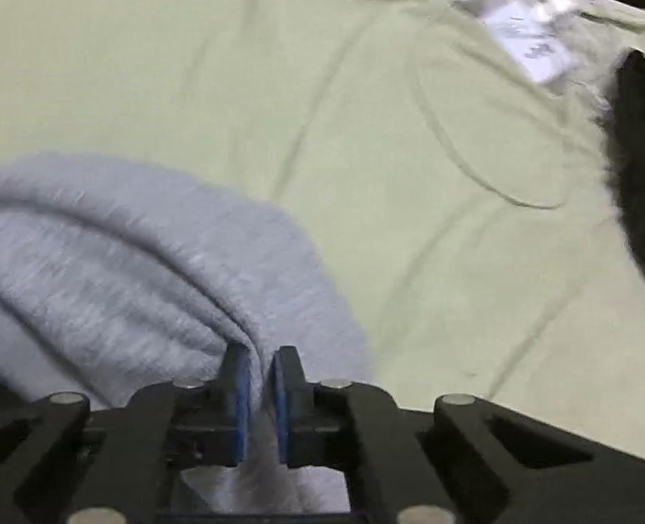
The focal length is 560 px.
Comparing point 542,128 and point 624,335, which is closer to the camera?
point 624,335

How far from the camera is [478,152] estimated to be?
0.464m

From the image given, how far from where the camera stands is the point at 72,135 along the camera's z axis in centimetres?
35.5

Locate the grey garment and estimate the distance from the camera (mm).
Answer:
[114, 249], 144 mm

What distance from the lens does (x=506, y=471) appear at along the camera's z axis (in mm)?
68

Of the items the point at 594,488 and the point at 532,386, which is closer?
the point at 594,488

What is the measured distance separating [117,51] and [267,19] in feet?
0.468

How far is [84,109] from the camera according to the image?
0.368 m

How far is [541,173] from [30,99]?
0.430 metres

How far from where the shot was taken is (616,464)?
0.067 meters

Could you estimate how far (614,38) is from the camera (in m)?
0.672

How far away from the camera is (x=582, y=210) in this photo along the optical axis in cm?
47.4

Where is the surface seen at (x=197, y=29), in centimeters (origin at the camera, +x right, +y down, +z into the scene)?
(-10.4, -19.7, 44.2)

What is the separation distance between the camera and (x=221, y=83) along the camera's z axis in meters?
0.417

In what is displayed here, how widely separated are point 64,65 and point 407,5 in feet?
1.140

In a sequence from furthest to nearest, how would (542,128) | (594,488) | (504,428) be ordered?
1. (542,128)
2. (504,428)
3. (594,488)

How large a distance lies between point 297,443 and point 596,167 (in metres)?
0.514

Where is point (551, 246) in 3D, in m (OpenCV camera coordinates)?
(0.190, -0.010, 0.438)
